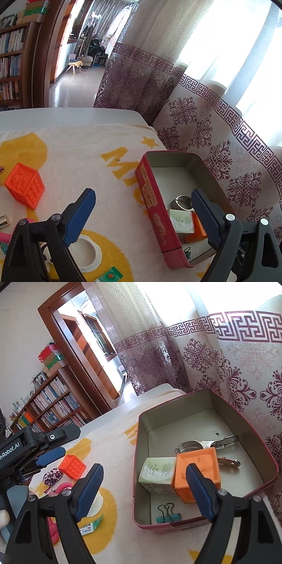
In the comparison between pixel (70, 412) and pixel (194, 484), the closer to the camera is pixel (194, 484).
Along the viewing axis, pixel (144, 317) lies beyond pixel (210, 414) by 5.7 in.
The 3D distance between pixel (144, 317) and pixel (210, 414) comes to 18.1 in.
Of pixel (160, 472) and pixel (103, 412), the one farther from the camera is pixel (103, 412).
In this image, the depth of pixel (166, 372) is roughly 22.1 in.
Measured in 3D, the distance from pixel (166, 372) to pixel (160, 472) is 19.6 in.
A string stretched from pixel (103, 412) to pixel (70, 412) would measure 17.2 in.
